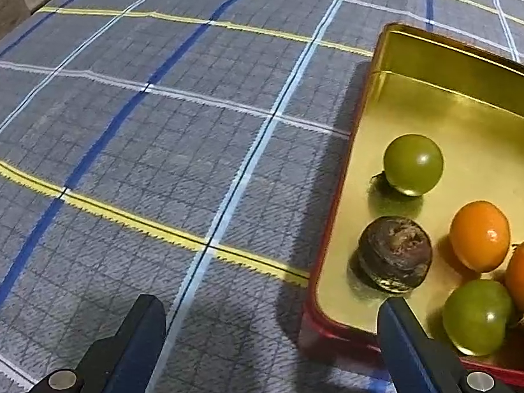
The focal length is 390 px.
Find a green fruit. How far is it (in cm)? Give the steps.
Location: (414, 162)
Edge pixels: (413, 134), (413, 196)
Size in pixels = 196 - 134 = 62 px
Real size ~ 3.5 cm
Depth = focal length * real size / size in pixels = 390 * 3.5 / 62 = 22.0 cm
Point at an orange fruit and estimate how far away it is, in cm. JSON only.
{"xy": [478, 234], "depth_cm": 18.1}
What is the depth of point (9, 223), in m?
0.210
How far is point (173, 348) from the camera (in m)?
0.174
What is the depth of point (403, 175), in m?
0.209
